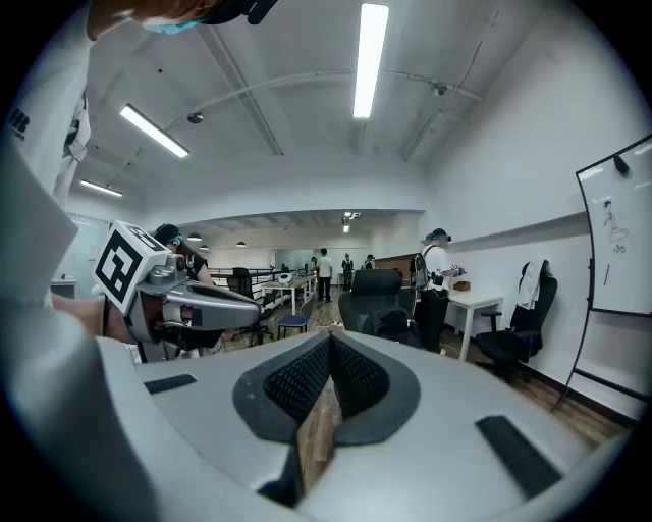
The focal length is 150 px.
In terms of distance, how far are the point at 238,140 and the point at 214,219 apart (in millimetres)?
1705

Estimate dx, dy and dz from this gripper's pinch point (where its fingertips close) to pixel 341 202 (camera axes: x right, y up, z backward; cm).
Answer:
(19.9, 100.2, -250.6)

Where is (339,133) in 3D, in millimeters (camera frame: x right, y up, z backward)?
(157, 2184, -2296)

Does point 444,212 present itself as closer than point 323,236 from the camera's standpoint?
Yes

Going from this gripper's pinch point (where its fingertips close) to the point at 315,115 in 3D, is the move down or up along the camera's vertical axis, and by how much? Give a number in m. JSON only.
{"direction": "up", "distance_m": 2.266}

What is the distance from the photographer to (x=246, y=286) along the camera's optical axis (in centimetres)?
241.6

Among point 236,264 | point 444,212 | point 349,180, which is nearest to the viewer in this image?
point 444,212

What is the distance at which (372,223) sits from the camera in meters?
5.499

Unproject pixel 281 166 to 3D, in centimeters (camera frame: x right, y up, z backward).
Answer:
(-97.1, 177.3, -271.5)

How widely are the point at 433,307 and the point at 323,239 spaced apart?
4.458 m

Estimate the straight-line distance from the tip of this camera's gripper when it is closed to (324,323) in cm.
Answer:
317.8

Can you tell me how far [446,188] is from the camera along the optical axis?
2.015 m

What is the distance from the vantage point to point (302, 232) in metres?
5.479

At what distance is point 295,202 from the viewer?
2.664 m

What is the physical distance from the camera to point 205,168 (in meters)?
2.809

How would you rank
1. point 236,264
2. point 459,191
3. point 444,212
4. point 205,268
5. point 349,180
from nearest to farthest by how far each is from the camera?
point 205,268
point 459,191
point 444,212
point 349,180
point 236,264

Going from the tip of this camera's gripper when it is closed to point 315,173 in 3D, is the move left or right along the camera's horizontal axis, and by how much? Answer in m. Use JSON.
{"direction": "left", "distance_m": 0.284}

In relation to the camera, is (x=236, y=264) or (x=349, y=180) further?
(x=236, y=264)

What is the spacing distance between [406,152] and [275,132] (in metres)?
2.418

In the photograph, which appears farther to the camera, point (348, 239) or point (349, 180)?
point (348, 239)

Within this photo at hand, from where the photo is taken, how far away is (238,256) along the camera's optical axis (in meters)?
5.196

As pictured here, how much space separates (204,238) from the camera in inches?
206.01

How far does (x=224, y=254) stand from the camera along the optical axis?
5214mm

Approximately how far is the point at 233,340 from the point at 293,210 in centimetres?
242.0

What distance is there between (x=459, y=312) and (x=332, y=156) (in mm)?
3539

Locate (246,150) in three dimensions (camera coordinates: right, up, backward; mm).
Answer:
(-1793, 2242, -2633)

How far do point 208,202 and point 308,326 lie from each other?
11.274 feet
